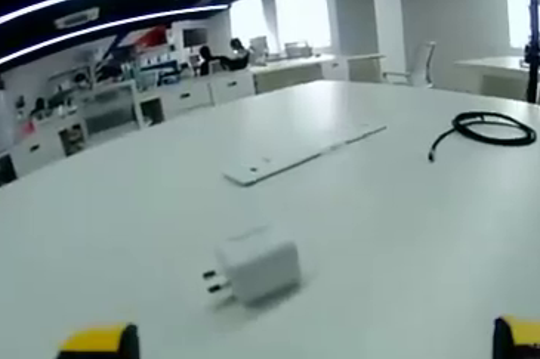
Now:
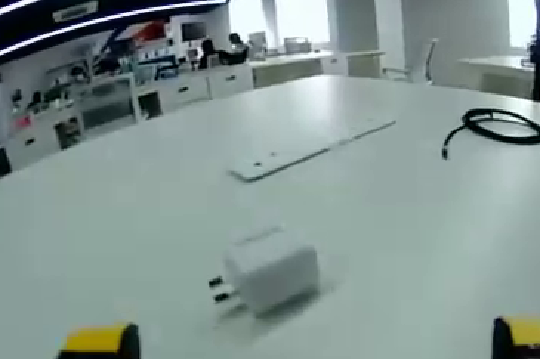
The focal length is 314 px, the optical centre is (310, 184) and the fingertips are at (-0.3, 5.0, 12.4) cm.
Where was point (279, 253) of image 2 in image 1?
[264, 248]
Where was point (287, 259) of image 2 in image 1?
[271, 252]
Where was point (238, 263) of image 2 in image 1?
[228, 256]
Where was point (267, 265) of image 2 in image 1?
[255, 259]
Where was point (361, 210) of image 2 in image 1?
[349, 211]
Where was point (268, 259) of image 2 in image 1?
[254, 253]
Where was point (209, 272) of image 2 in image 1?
[203, 266]
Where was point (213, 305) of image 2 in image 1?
[208, 295]
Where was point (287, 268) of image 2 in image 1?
[273, 261]
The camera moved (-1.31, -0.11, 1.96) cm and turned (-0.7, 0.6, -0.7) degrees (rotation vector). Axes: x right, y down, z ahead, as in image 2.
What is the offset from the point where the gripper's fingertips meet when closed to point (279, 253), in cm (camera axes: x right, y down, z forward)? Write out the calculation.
Match in image 1: (264, 248)
Lens distortion: small
With the camera's turn undone = (264, 248) rotated by (0.7, -0.6, 0.7) degrees = (260, 244)
Shift in x = 260 - 279 = -19 px
Pixels from centre = 260 - 310 = -50 px
Depth = (focal length * move right - pixels from centre * move ahead) / shift = (314 * (-1.31) - (-50) * 1.96) / (-19) = (-411.34 - (-98)) / (-19) = -313.34 / (-19) = 16.5 cm
Right of the camera: about -1.6 cm
Down from the camera: about 3.8 cm
Offset = (right, down, depth) - fingertips = (-1.6, 3.8, 16.5) - (-0.3, 5.0, 12.4) = (-1.3, -1.2, 4.1) cm
Would closing now pinch that exact spot? no
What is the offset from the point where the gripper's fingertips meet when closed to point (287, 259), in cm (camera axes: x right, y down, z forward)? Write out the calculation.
Match in image 1: (271, 252)
Lens distortion: small
With the camera's turn undone = (271, 252) rotated by (0.7, -0.6, 0.7) degrees = (267, 248)
Shift in x = 267 - 287 = -20 px
Pixels from centre = 267 - 310 = -43 px
Depth = (focal length * move right - pixels from centre * move ahead) / shift = (314 * (-1.31) - (-43) * 1.96) / (-20) = (-411.34 - (-84.28)) / (-20) = -327.06 / (-20) = 16.4 cm
Right of the camera = (x - centre x) * depth / focal length = (287 - 310) * 16.4 / 314 = -1.2 cm
Down from the camera = (y - centre y) * depth / focal length = (259 - 184) * 16.4 / 314 = 3.9 cm
Offset = (right, down, depth) - fingertips = (-1.2, 3.9, 16.4) - (-0.3, 5.0, 12.4) = (-0.9, -1.1, 4.0) cm
Would closing now pinch that exact spot? no
